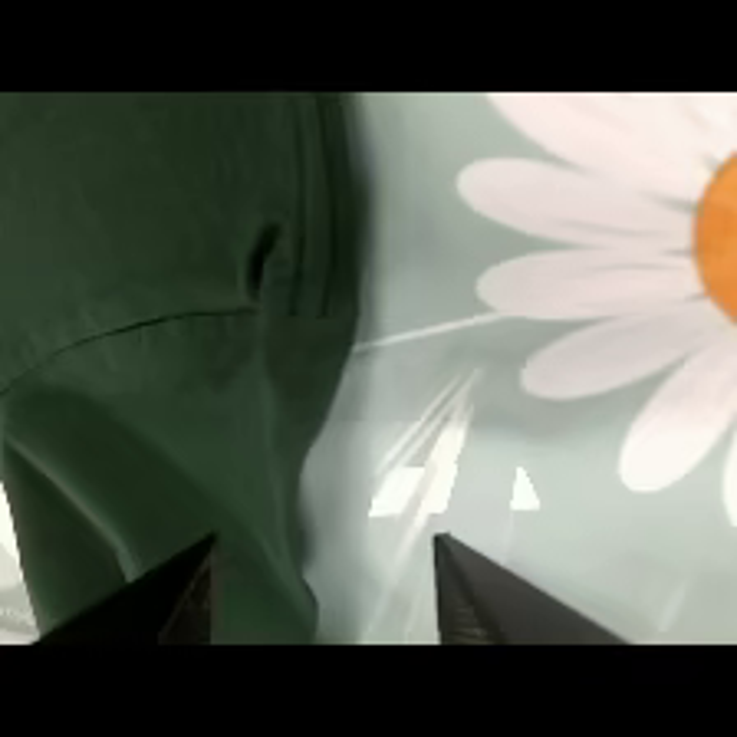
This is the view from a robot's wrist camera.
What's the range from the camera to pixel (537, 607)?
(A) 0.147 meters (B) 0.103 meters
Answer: A
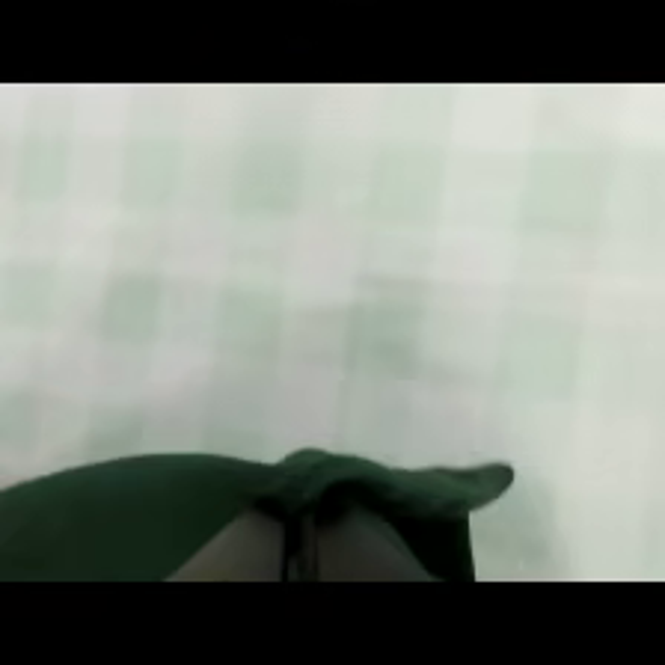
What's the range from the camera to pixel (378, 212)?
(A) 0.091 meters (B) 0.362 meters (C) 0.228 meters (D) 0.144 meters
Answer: B
